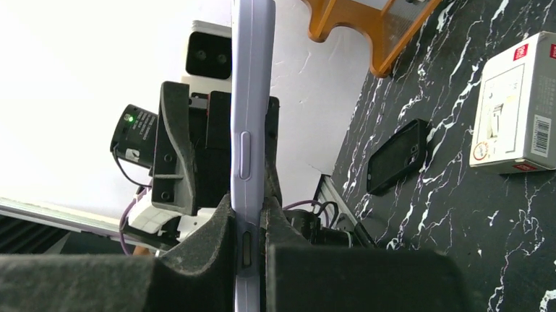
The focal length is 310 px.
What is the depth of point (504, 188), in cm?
28.7
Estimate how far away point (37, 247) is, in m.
3.317
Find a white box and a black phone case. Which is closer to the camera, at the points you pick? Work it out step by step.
White box: pixel (523, 82), depth ≈ 25.6 cm
Black phone case: pixel (398, 159), depth ≈ 48.4 cm
Comparison: 25.6 < 48.4
Closer to the camera: white box
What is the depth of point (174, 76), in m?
0.761
